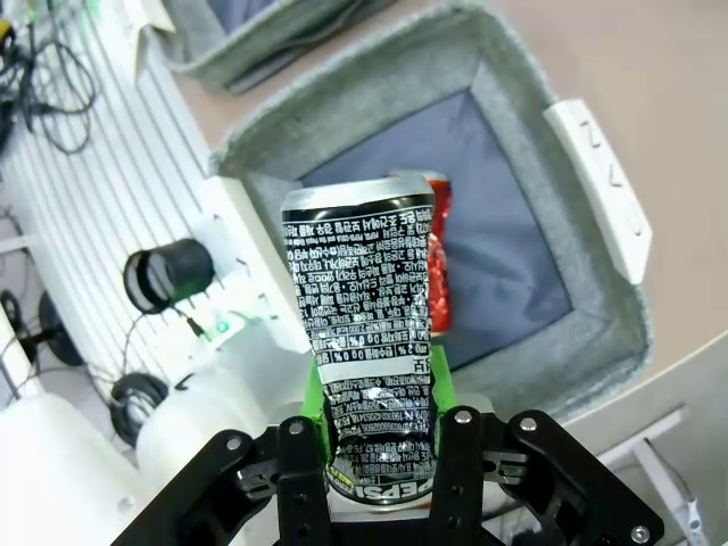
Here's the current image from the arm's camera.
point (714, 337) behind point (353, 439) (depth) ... 7.5 inches
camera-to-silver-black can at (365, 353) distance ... 4.8 inches
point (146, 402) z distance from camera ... 17.8 inches
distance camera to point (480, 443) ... 3.9 inches
